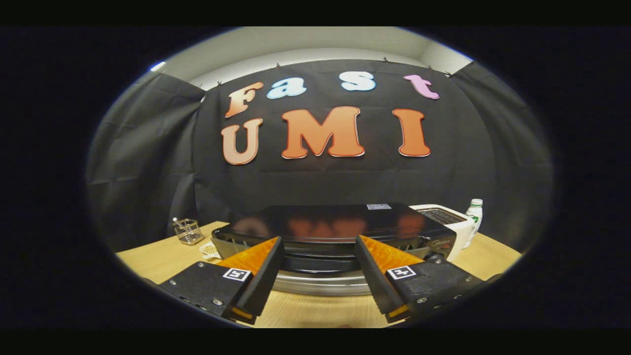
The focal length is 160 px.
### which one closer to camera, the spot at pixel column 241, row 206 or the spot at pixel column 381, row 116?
The spot at pixel column 381, row 116 is the nearer one.

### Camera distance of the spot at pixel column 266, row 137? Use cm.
I'd estimate 82.3 centimetres.

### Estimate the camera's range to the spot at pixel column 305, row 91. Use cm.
Around 75.9 centimetres.

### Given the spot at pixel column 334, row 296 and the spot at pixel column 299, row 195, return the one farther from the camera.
It's the spot at pixel column 299, row 195.

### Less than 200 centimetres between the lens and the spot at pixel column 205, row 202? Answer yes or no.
Yes

